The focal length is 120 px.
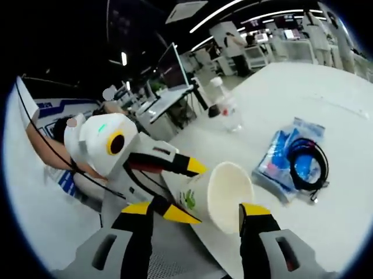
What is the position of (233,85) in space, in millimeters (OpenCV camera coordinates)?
(1026, -1513, 2722)

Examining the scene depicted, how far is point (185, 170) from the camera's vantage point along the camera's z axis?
16.3 cm

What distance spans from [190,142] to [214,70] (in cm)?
439.6

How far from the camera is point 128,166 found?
0.483ft

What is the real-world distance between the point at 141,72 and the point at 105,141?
198.52 inches

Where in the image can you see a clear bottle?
(227, 107)

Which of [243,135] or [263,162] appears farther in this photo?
[243,135]

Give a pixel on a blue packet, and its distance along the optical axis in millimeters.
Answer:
[283,157], 203 millimeters

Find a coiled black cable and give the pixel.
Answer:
[306, 162]

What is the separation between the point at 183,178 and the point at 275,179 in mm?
253

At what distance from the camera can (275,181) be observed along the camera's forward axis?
18.6 cm

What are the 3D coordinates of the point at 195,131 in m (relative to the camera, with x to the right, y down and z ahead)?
(0.012, -0.059, 0.514)

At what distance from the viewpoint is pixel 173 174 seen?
38.9cm

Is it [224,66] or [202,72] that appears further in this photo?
[202,72]

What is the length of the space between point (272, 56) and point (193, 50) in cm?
312.5

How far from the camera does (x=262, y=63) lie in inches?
75.59

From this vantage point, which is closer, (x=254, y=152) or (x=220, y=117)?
(x=254, y=152)

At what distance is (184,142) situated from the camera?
498mm

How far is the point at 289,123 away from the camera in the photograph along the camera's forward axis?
0.28m

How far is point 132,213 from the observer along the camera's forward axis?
0.08 metres
